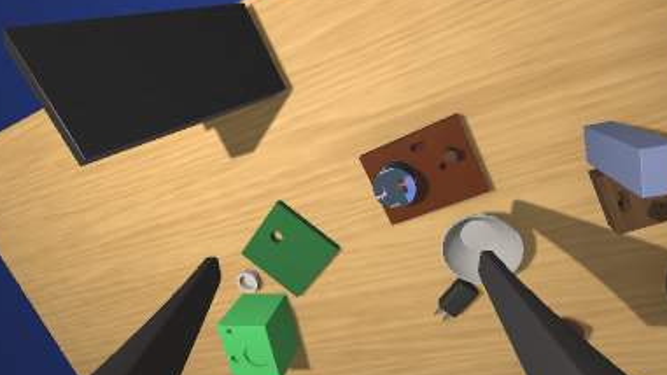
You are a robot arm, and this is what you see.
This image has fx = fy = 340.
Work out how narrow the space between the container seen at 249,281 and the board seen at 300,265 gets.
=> About 17mm.
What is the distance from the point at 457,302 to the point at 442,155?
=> About 188mm.
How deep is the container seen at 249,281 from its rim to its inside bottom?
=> About 10mm.
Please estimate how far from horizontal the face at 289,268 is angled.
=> About 0 deg.
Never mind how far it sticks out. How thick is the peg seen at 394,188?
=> About 46mm.
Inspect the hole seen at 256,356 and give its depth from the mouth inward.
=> About 4mm.
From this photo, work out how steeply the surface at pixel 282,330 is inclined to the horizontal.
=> About 90 deg.
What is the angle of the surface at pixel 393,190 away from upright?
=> About 90 deg.
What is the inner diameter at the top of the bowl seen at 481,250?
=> About 82mm.
